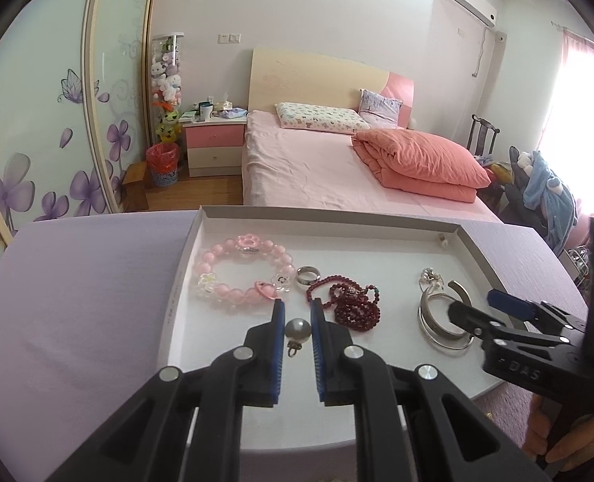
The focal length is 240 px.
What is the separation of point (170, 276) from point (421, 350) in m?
0.232

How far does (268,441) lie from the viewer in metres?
0.112

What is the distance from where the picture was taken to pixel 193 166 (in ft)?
5.548

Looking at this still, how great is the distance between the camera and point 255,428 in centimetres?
11.8

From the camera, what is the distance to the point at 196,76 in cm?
148.9

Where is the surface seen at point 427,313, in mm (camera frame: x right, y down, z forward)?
(119, 65, 191)

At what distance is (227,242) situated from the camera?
225mm

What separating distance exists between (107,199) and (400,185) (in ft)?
5.421

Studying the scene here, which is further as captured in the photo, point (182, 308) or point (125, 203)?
point (125, 203)

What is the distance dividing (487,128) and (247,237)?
9.058ft

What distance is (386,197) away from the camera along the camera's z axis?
39.86 inches

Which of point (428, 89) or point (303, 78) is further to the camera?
point (428, 89)

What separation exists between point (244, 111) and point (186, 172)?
679mm

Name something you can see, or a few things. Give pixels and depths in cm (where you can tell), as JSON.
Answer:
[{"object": "red bead strand", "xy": [348, 302]}, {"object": "pearl earring", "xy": [298, 330], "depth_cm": 10.9}, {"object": "white tray", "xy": [298, 411], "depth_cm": 13.1}]

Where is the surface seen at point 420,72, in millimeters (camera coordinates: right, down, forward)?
(1204, -1670, 1727)

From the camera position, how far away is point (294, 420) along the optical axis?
0.126m

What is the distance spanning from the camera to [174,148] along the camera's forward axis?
1570 mm
